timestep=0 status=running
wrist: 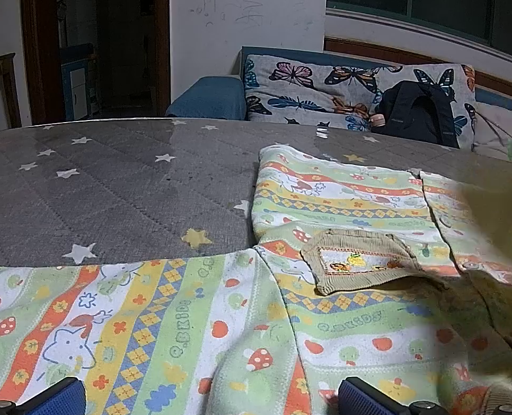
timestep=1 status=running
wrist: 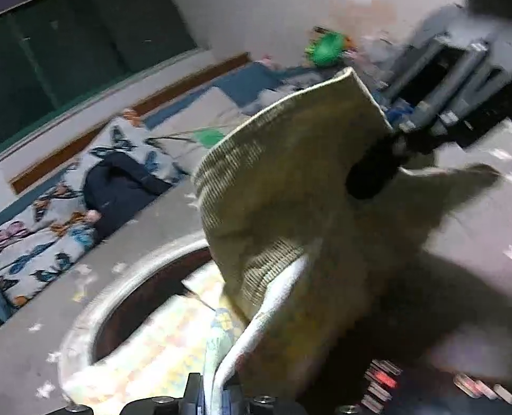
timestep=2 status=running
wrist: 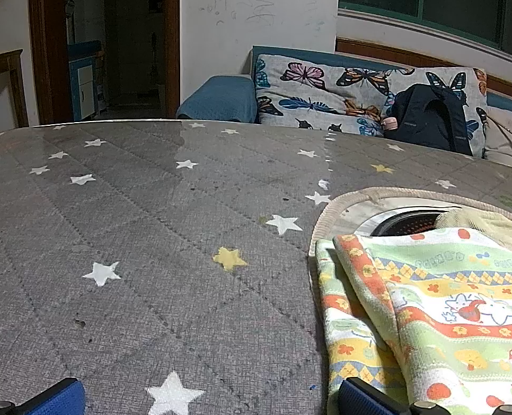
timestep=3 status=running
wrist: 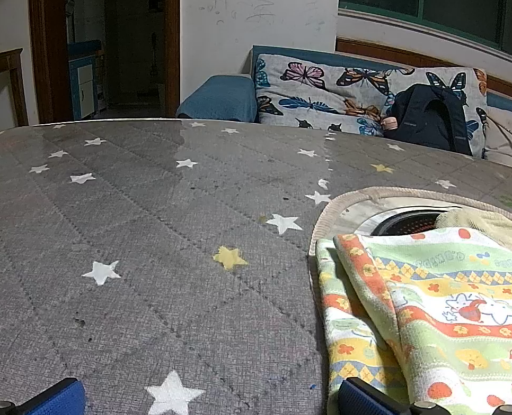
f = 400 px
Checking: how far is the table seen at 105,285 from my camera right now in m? 0.20
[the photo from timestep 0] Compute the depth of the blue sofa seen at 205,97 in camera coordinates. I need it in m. 1.28
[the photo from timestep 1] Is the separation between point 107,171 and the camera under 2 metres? Yes
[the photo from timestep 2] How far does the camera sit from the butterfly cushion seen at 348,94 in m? 1.63
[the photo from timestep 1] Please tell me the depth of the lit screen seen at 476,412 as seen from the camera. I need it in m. 0.16
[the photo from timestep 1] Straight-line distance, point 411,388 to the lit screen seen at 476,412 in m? 0.04
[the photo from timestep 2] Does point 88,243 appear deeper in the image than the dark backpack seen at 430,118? No
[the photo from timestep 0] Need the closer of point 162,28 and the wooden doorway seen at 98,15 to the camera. point 162,28
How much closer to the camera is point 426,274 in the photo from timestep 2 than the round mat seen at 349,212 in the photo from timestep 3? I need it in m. 0.10
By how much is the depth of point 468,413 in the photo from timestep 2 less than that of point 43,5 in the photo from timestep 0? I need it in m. 1.65
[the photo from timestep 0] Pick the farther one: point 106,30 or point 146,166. point 106,30
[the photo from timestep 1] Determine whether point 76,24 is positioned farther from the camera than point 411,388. Yes
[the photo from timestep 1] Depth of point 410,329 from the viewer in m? 0.23
